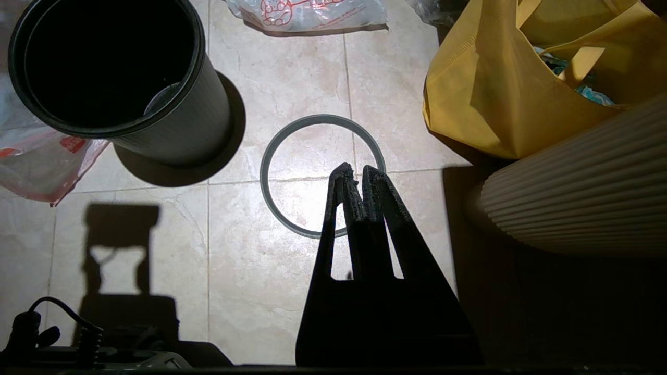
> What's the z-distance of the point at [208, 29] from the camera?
75 cm
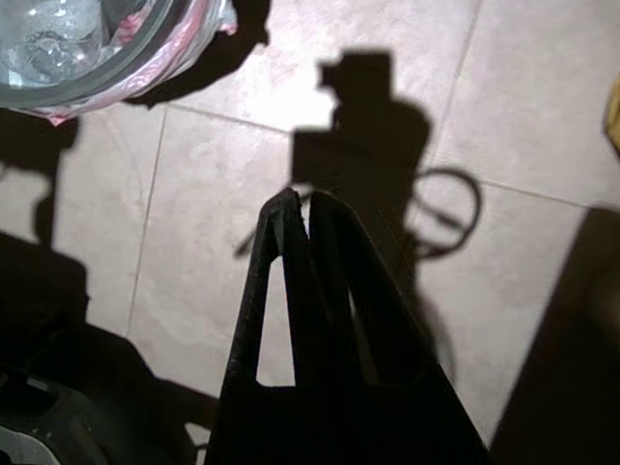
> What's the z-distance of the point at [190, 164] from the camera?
65 cm
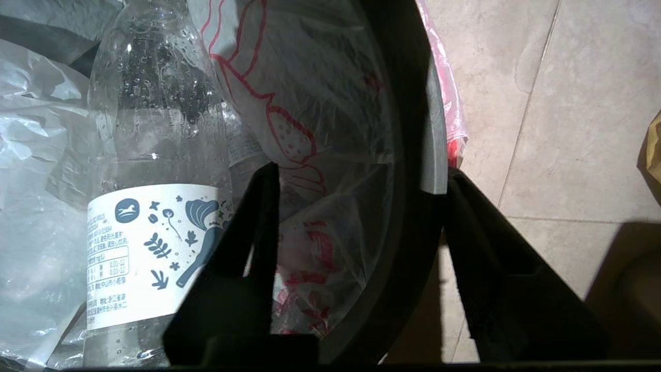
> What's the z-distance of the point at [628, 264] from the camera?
47 cm
